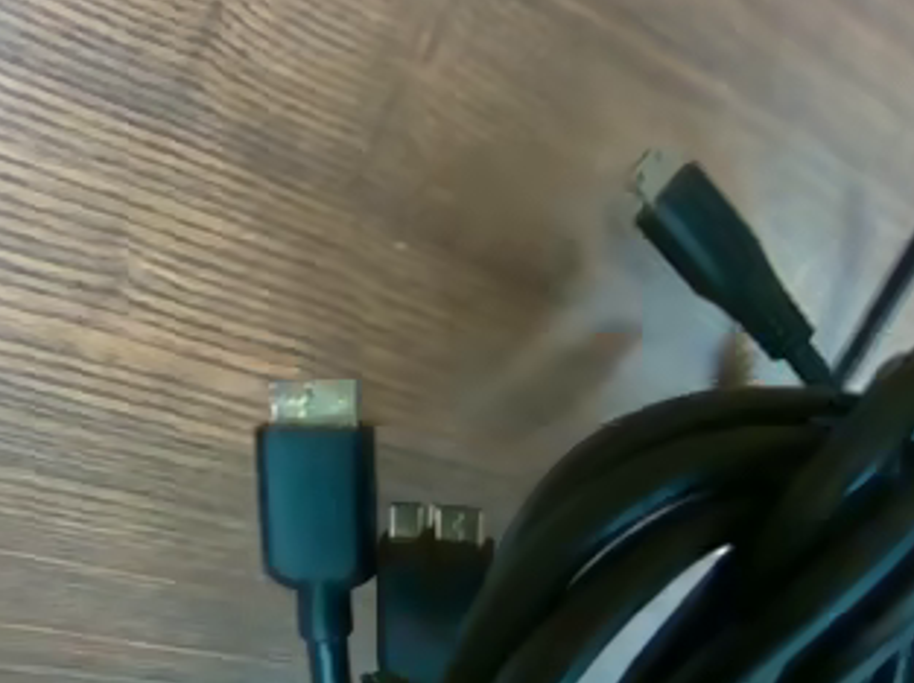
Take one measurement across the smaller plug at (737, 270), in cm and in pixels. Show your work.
True span: about 1.4 cm
Endpoints: (704, 298), (763, 250)
Span in pixels = sqrt((763 - 704)^2 + (298 - 250)^2) = 76 px
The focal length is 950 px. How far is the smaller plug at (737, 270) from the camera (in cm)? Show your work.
Distance = focal length * true span / span in pixels = 950 * 1.4 / 76 = 17.5 cm
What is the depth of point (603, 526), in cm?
9.1
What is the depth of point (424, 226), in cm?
19.2
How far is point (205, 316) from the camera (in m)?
0.180
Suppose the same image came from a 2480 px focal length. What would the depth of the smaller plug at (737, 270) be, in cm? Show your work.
Distance = focal length * true span / span in pixels = 2480 * 1.4 / 76 = 45.7 cm
